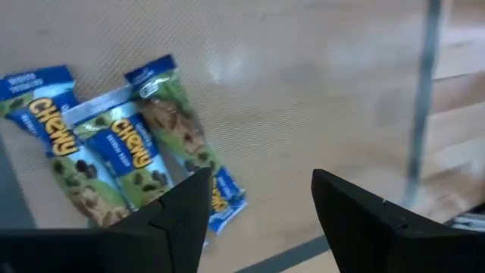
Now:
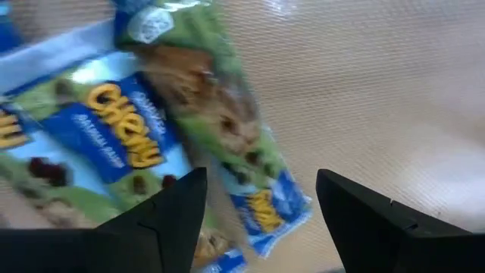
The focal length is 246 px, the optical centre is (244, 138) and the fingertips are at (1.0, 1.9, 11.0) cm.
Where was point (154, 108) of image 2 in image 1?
[145, 131]
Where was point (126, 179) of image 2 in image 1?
[130, 174]
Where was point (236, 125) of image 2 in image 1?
[192, 138]
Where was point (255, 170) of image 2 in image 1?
[204, 165]
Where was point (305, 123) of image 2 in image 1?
[232, 140]
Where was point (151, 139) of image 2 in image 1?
[144, 148]
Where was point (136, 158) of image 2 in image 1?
[136, 161]
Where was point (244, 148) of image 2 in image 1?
[196, 150]
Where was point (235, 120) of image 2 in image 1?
[191, 136]
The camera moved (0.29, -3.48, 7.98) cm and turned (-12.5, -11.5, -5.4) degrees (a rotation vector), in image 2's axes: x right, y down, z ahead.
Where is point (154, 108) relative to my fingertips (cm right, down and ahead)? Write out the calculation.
Same point in image 1: (145, 131)
Lens distortion: small
With the camera's turn undone = (145, 131) rotated by (12.5, 11.5, 5.4) degrees = (200, 71)
Parallax in x = 200 - 154 = 46 px
Pixels from centre = 200 - 244 = -44 px
Depth = (focal length × move right - pixels from centre × move ahead) / parallax = (246 × 0.29 - (-44) × 7.98) / 46 = (71.34 - (-351.12)) / 46 = 422.46 / 46 = 9.2 cm
Right of the camera = (x - centre x) × depth / focal length = (154 - 244) × 9.2 / 246 = -3.4 cm
Down from the camera = (y - centre y) × depth / focal length = (108 - 138) × 9.2 / 246 = -1.1 cm
Offset = (right, down, depth) - fingertips = (-3.4, -1.1, 9.2) - (1.0, 1.9, 11.0) = (-4.4, -3.0, -1.8) cm
Would the fingertips close on that exact spot? no
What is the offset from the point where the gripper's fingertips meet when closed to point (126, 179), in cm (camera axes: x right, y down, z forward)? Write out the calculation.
Same point in image 1: (130, 174)
Lens distortion: small
With the camera's turn undone = (130, 174) rotated by (12.5, 11.5, 5.4) degrees = (186, 111)
Parallax in y = 111 - 179 = -68 px
Pixels from centre = 111 - 138 = -27 px
Depth = (focal length × move down - pixels from centre × move ahead) / parallax = (246 × (-3.48) - (-27) × 7.98) / (-68) = (-856.08 - (-215.46)) / (-68) = -640.62 / (-68) = 9.4 cm
Right of the camera = (x - centre x) × depth / focal length = (126 - 244) × 9.4 / 246 = -4.5 cm
Down from the camera = (y - centre y) × depth / focal length = (179 - 138) × 9.4 / 246 = 1.6 cm
Offset = (right, down, depth) - fingertips = (-4.5, 1.6, 9.4) - (1.0, 1.9, 11.0) = (-5.5, -0.3, -1.6) cm
Would the fingertips close on that exact spot? no
